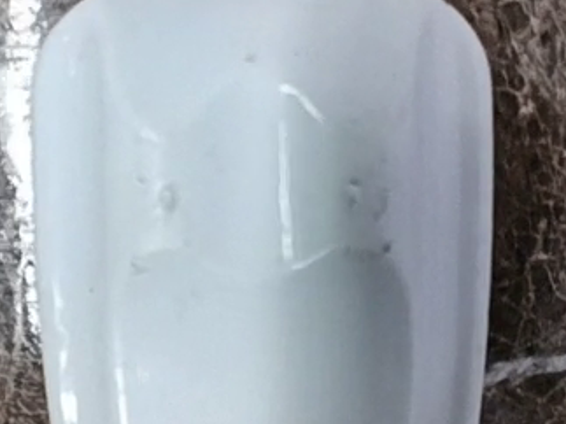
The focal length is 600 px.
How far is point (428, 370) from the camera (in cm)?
6.2
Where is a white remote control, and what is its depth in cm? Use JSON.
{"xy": [261, 293], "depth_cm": 5.9}
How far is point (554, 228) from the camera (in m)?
0.086
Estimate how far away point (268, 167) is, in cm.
5.8
